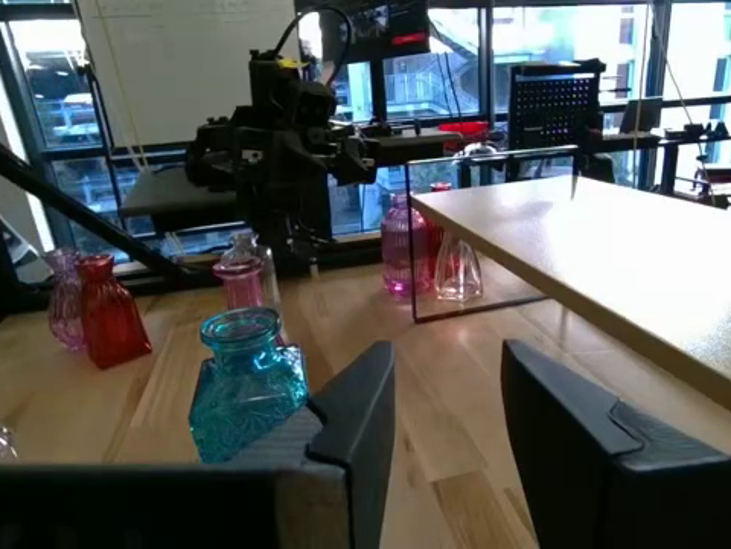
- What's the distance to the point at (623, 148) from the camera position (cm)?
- 245.4 cm
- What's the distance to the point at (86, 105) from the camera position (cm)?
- 337.4 cm
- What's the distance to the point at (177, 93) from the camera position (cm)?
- 309.4 cm
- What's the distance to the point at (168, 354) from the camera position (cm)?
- 54.8 cm
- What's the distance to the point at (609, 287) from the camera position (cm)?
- 25.0 cm
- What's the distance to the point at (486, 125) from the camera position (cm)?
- 284.0 cm
